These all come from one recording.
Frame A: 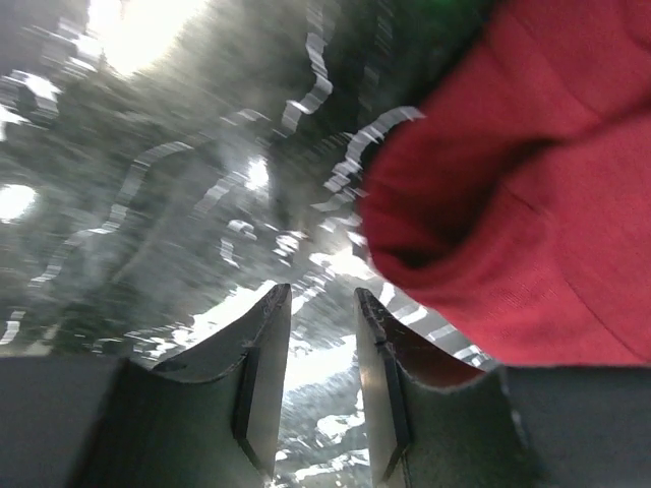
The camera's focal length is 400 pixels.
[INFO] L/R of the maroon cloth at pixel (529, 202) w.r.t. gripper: Right
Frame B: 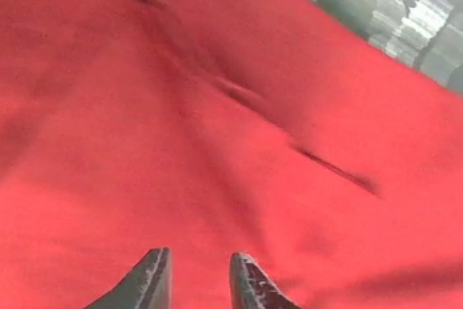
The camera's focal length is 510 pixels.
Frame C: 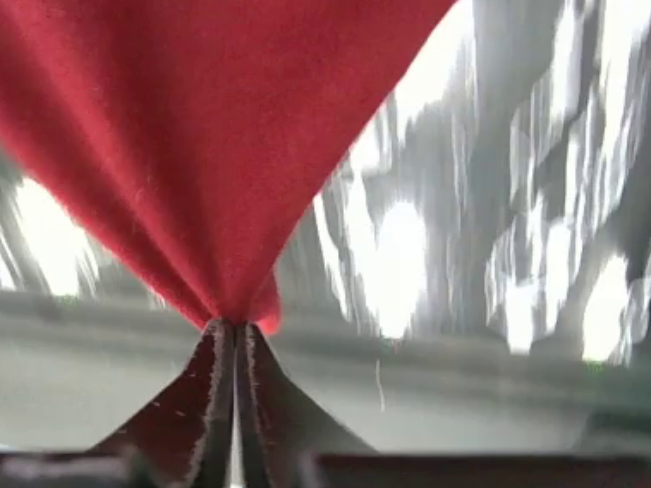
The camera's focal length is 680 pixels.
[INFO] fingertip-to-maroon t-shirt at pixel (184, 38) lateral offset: Left 1.4 cm
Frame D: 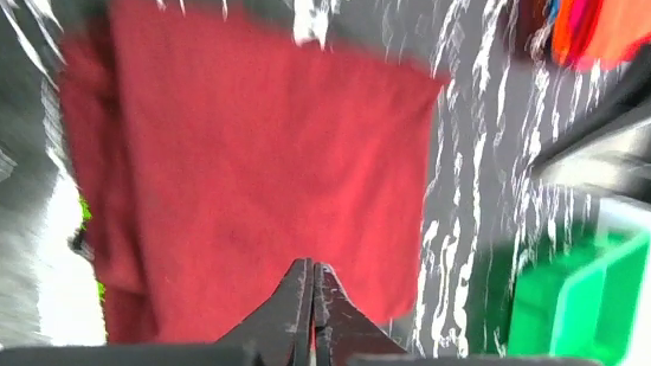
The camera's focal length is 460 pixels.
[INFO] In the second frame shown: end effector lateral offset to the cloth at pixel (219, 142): Right 0.7 cm
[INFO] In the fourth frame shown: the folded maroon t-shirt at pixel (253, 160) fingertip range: 13.3 cm
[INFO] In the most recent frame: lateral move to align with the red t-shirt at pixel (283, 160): Left 2.1 cm
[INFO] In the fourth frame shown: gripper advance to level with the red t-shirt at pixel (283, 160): 12.4 cm
